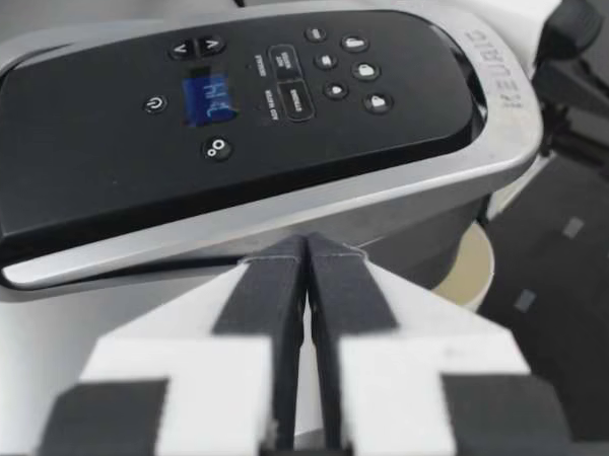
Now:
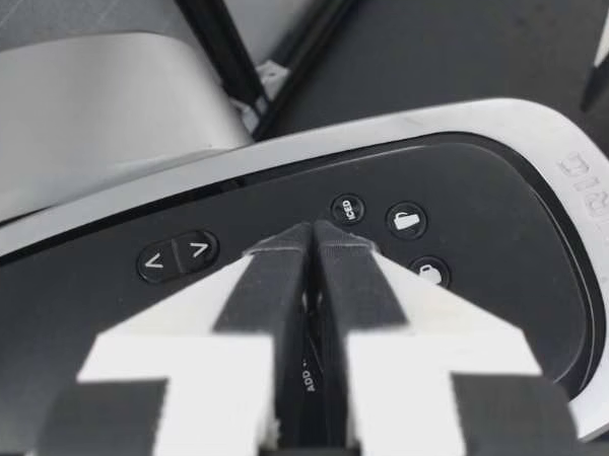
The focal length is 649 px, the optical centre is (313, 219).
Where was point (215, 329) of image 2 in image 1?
on the gripper
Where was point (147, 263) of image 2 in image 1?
[175, 49]
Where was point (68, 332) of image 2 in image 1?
[112, 84]
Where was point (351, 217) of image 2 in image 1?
[317, 36]
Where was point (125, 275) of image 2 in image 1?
[158, 55]
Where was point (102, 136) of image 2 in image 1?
[156, 10]
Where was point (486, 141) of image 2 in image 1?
[417, 16]
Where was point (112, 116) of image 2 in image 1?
[165, 3]
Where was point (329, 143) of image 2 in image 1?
[310, 7]
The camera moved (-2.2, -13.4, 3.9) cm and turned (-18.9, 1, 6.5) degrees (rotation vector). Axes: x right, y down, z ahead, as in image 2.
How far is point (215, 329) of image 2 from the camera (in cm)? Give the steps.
In image 1: it moves with the camera, so can't triangulate
Depth by eye ≈ 7.1 cm
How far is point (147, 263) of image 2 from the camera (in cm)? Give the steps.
In image 1: (175, 49)
Lens distortion: small
Without the rotation = (175, 49) rotated by (18.9, -1, -6.5) degrees = (106, -191)
Parallax in y = -191 - 263 = -454 px
Pixels from centre = -191 - 219 = -410 px
Depth = (focal length · move down - pixels from centre · move ahead) / parallax = (649 · (-13.4) - (-410) · 3.9) / (-454) = (-8696.6 - (-1599)) / (-454) = -7097.6 / (-454) = 15.6 cm
